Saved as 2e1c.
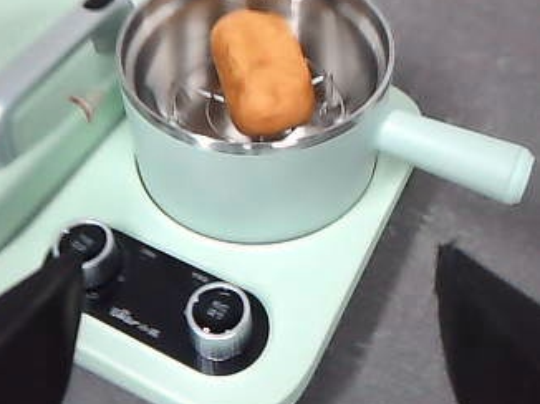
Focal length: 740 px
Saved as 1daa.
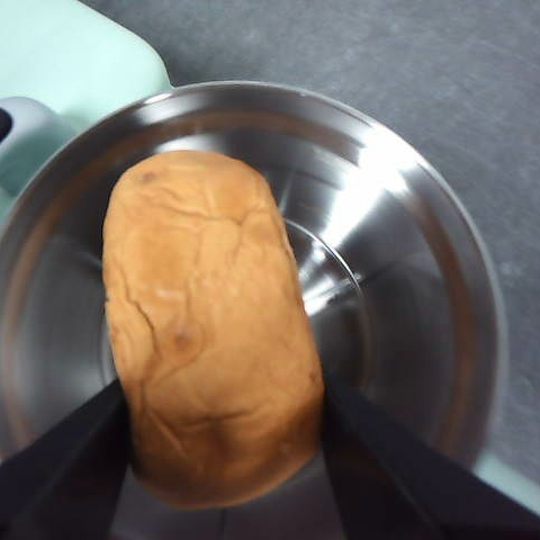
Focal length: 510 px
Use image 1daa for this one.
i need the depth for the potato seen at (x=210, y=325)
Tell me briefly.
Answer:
10.5 centimeters.
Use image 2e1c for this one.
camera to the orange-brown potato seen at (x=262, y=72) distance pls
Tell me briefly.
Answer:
40.6 centimeters.
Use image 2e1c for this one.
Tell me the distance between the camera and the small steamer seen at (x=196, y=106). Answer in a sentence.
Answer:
The depth is 45.2 centimeters.
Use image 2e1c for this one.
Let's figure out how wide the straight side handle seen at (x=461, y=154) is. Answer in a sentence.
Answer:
My estimate is 2.9 centimeters.
